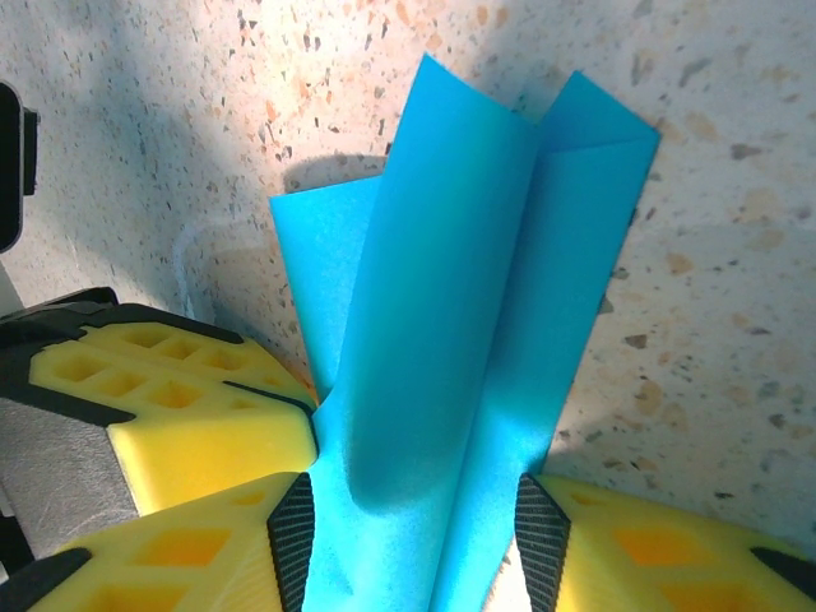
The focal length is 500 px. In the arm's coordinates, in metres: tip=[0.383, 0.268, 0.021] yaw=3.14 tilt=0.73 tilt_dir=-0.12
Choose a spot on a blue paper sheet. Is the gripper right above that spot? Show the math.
Blue paper sheet: at (426, 300)
Where the gripper would land: (417, 496)
Gap right in the picture ≈ 0.003 m
Gap up in the picture ≈ 0.040 m
Picture right, in the arm's axes = (cos(yaw), sin(yaw)) = (cos(3.14), sin(3.14)) = (-1.000, 0.002)
Picture up, in the arm's axes = (-sin(yaw), cos(yaw)) = (-0.002, -1.000)
Move = gap right · picture right + gap up · picture up = 0.003 · (-1.000, 0.002) + 0.040 · (-0.002, -1.000) = (-0.003, -0.040) m
Goal = tip + move = (0.383, 0.268) + (-0.003, -0.040) = (0.380, 0.228) m
Length of the move = √((-0.003)² + (-0.040)²) = 0.040 m
Lined up (within 0.02 m)? 0.040 ≥ 0.02, so no
